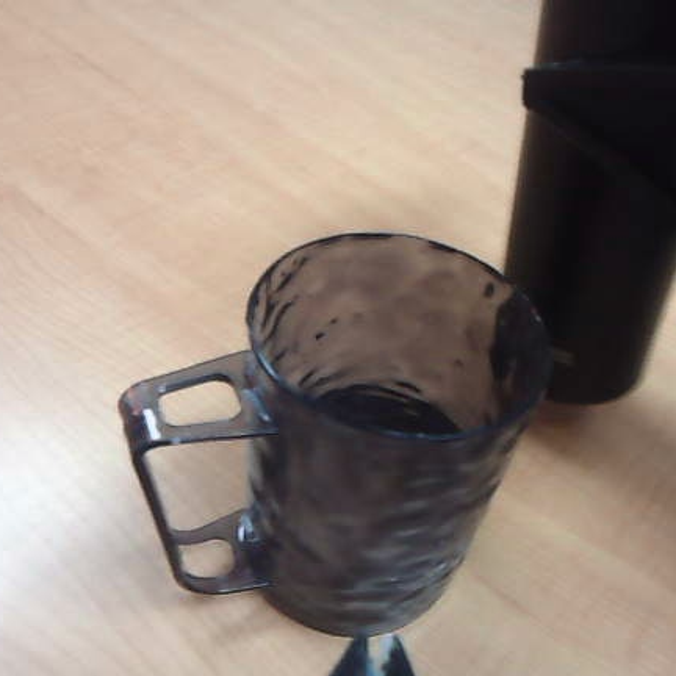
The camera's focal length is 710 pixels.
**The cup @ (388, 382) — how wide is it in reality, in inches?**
Roughly 3.1 in.

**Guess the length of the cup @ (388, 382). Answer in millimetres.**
Roughly 115 mm.

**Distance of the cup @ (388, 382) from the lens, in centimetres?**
Roughly 23.5 cm.

